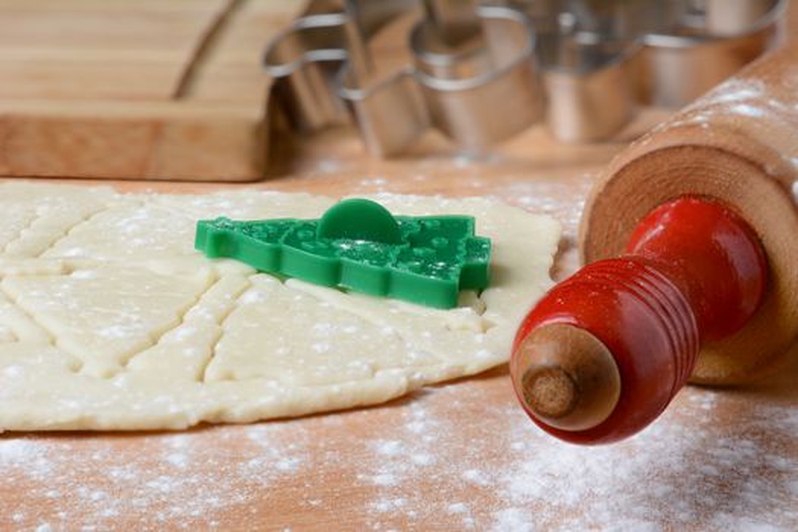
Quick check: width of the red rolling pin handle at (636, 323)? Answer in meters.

0.030m

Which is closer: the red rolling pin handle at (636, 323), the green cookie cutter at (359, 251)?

The red rolling pin handle

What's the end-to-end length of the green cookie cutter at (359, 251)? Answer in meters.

0.076m

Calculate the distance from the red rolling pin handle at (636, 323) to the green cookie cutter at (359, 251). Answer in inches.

5.3in

